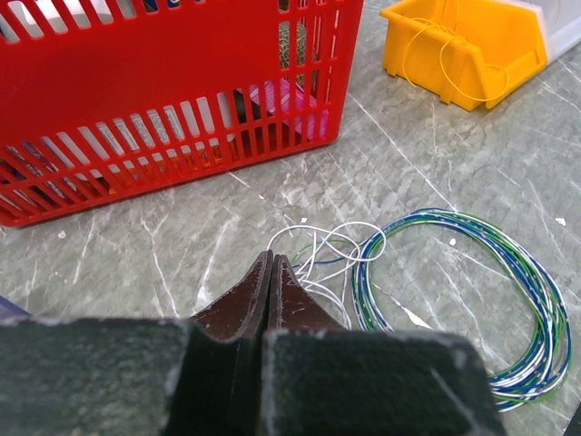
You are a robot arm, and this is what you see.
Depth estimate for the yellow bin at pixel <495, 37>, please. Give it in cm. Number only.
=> 46.0
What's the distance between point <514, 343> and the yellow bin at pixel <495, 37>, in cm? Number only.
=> 39.5
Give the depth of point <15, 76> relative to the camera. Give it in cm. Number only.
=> 25.2
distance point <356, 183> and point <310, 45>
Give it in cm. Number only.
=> 14.7
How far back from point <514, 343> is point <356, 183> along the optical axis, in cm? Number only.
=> 11.2
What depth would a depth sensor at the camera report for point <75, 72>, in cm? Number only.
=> 26.1
